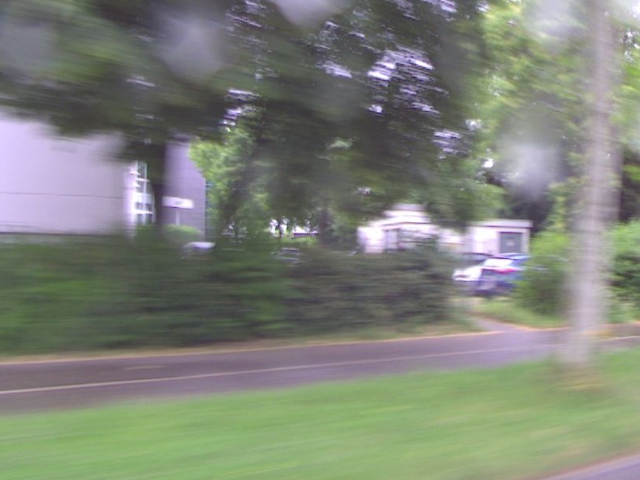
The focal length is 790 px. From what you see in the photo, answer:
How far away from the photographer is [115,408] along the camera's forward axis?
732 centimetres

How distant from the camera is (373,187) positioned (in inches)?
795

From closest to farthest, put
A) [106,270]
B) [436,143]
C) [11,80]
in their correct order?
[11,80]
[106,270]
[436,143]

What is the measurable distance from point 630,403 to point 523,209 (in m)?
26.1

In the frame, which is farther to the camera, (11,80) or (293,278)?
(293,278)

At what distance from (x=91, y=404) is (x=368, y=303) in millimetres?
7990

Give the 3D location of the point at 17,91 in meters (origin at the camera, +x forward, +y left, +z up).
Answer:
(11.60, 4.17, 1.98)

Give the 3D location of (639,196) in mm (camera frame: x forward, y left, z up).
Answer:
(28064, -11815, 1564)

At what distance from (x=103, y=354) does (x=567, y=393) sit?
6907 mm

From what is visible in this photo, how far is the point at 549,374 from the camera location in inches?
337

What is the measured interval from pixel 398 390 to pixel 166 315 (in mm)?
6060

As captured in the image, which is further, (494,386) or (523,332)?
(523,332)

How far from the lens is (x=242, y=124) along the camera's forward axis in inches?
575

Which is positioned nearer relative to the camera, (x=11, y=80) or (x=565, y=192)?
(x=11, y=80)

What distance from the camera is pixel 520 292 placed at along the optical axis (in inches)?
800

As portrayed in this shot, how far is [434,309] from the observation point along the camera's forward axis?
1683 centimetres

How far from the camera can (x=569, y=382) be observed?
8334mm

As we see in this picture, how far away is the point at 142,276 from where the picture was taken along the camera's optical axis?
41.8 feet

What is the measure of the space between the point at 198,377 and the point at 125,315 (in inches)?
127

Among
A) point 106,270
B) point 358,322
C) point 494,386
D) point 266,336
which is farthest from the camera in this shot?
point 358,322

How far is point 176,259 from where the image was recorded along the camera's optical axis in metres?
13.2

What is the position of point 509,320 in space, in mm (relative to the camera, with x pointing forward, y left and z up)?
(18253, -4507, -1829)

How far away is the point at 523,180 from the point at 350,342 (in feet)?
77.3
